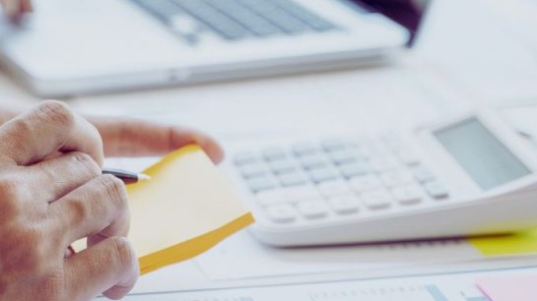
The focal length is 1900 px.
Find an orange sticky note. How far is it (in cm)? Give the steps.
Location: (181, 209)
Opposite edges: (134, 250), (223, 175)
Span in the image = √((223 - 134)² + (250 - 175)²) = 116 px
True span ≈ 5.4 cm
Depth = focal length × true span / span in the image = 1900 × 5.4 / 116 = 88.4 cm
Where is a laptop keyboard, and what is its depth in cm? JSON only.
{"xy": [210, 0], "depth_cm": 117.6}
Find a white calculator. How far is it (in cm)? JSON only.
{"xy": [403, 184], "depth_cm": 91.0}
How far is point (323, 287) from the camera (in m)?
0.861
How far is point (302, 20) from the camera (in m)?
1.140
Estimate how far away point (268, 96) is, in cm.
106.4
